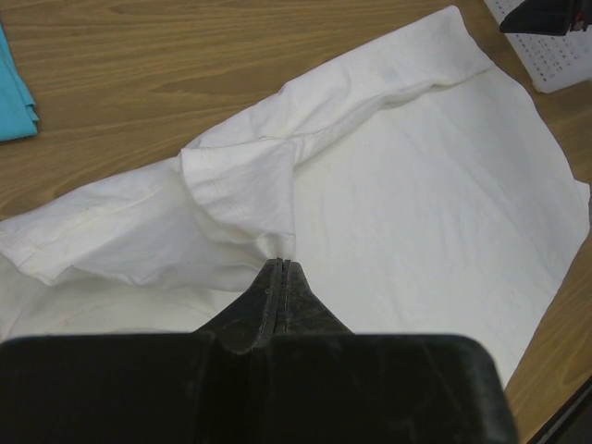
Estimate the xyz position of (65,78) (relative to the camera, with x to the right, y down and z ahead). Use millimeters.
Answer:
(-200, -128, 307)

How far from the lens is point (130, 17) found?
0.347 metres

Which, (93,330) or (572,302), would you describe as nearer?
(93,330)

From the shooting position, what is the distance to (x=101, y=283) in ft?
0.878

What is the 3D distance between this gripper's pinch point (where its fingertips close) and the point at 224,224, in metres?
0.097

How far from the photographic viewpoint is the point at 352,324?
335 millimetres

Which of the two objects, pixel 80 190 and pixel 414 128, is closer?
pixel 80 190

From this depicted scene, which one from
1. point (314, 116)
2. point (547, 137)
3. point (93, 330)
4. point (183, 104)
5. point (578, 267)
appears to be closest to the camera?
point (93, 330)

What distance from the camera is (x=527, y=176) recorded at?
495 mm

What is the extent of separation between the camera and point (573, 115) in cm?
59.2

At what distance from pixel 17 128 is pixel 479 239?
46.4 cm

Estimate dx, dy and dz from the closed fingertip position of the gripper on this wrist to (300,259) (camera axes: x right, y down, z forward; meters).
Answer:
(0.007, 0.013, 0.185)

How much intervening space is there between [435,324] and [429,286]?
0.039m

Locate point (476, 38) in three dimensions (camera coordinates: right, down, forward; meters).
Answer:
(0.278, -0.294, 0.558)

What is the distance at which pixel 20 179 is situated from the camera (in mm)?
273

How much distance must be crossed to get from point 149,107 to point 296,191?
155 mm

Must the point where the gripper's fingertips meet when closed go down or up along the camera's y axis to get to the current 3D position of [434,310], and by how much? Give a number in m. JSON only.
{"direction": "down", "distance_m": 0.070}

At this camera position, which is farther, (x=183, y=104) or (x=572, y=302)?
(x=572, y=302)

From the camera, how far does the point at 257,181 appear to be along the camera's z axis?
0.847 feet

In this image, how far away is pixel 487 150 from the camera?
48.0 centimetres

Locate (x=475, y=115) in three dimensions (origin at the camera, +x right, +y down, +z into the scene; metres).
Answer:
(0.244, -0.154, 0.494)

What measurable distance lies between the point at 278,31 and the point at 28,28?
239mm

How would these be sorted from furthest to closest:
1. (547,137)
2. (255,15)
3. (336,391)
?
(547,137)
(255,15)
(336,391)

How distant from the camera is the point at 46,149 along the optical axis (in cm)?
28.6

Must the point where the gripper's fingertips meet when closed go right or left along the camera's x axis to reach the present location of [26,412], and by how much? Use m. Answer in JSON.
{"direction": "left", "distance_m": 0.017}

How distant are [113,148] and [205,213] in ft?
0.410

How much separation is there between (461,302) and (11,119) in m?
0.441
